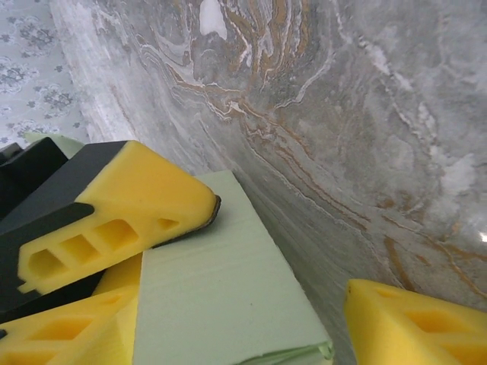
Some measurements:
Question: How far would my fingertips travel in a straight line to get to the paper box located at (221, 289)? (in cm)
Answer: That's about 2.0 centimetres.

